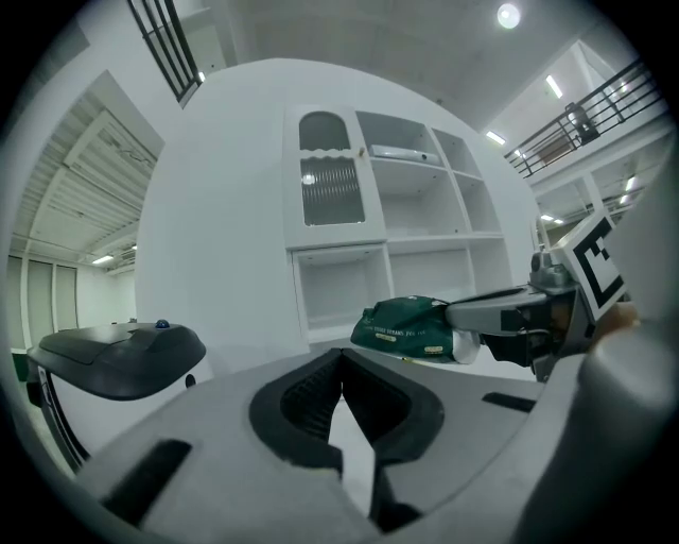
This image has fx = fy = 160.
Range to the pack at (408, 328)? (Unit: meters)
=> Roughly 0.168 meters.
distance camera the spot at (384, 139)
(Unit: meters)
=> 0.705 meters or so.
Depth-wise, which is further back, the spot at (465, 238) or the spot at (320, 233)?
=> My answer is the spot at (465, 238).
